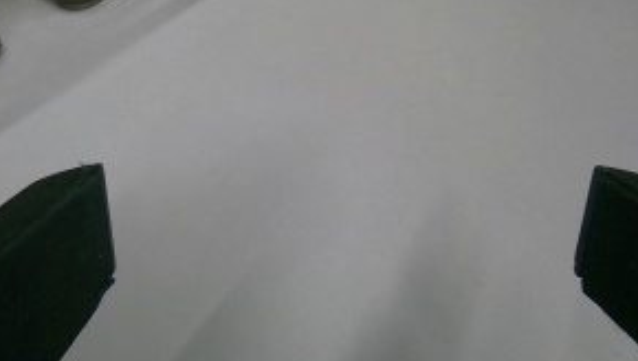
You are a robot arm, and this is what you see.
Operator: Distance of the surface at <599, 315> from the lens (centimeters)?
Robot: 15.0
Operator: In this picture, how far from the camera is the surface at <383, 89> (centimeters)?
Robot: 19.7
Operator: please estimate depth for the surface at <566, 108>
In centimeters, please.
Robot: 20.8
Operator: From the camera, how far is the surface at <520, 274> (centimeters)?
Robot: 15.5
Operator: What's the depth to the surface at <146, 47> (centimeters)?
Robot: 18.9
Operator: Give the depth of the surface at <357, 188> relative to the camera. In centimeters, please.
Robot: 16.4
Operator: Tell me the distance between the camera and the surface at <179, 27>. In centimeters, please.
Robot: 20.0
